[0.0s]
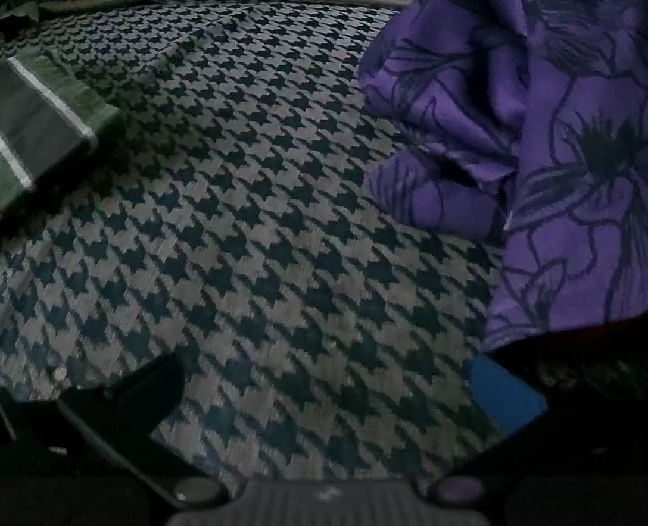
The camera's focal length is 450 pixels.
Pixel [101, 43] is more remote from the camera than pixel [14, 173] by one hundred forty-seven millimetres.
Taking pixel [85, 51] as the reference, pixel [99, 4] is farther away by sixty-eight millimetres.
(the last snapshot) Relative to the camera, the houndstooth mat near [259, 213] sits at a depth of two hundred twenty-nine millimetres.
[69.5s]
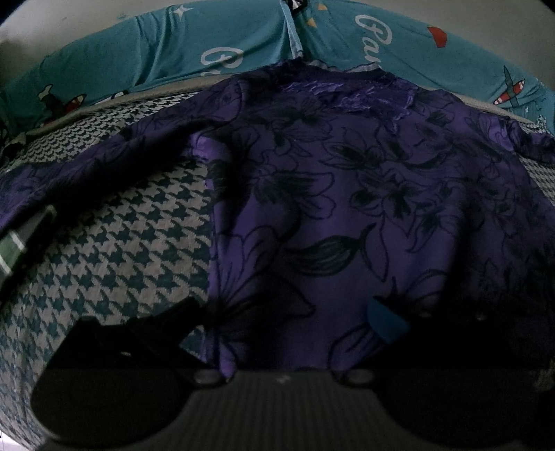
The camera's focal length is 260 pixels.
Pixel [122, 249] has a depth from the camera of one hundred seventy-three millimetres.
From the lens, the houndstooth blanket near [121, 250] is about one hundred seventy-three millimetres away.
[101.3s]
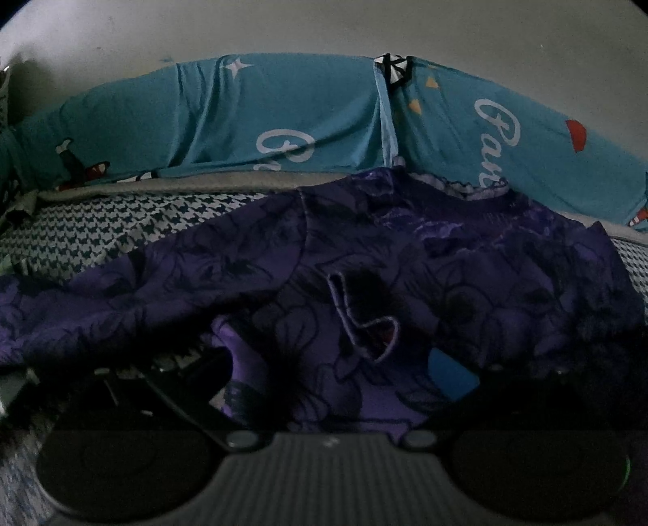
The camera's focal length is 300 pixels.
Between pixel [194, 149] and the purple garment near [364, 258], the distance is two hundred eighty millimetres.
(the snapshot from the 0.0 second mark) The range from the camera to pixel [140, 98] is three hundred two millimetres.
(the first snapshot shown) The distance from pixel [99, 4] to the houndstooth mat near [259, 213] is four hundred twenty-three millimetres.
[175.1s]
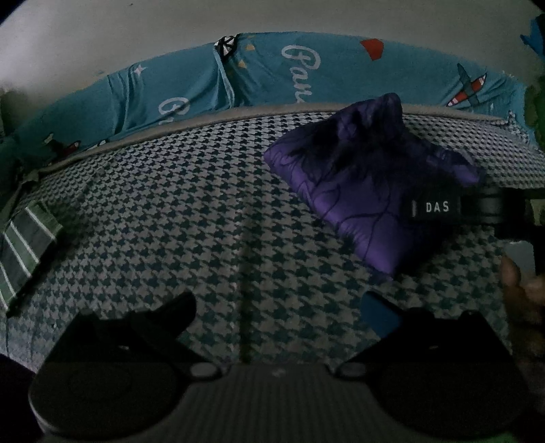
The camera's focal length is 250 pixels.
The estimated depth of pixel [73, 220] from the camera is three hundred thirty-five millimetres.
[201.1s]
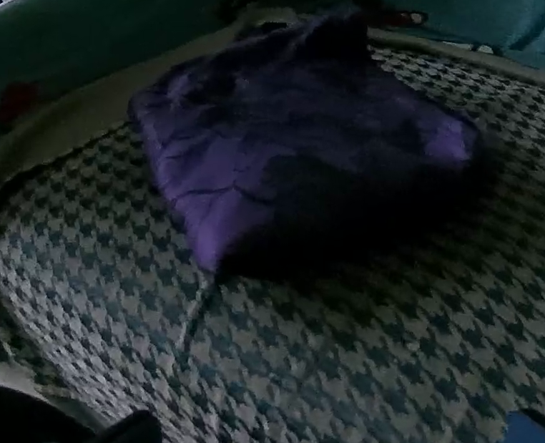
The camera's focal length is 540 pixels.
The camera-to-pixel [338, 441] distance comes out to two hundred ninety-four millimetres.
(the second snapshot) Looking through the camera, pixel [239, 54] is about three hundred sixty-two millimetres away.
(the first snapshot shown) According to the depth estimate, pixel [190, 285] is one hundred ninety-nine millimetres from the camera.
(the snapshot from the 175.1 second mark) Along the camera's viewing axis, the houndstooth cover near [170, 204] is three hundred thirty-five millimetres out.
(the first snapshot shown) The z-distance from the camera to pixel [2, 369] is one hundred sixty-seven millimetres.
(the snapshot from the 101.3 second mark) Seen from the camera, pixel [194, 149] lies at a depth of three hundred forty-seven millimetres.
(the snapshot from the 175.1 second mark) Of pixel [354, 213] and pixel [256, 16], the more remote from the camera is pixel [256, 16].
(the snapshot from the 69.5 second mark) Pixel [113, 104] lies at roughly three hundred thirty-three millimetres from the camera.
